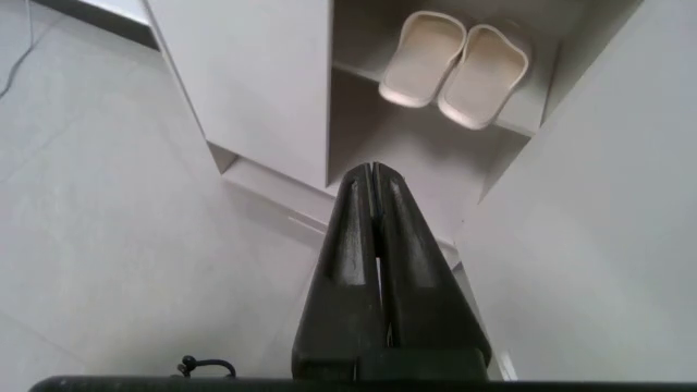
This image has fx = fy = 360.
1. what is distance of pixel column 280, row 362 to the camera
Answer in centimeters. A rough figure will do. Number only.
59
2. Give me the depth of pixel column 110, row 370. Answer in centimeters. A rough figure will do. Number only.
59
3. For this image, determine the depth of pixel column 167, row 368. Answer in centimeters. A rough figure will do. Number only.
59
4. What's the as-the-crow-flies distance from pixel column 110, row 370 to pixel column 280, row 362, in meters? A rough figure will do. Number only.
0.29
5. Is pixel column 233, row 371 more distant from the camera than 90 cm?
No
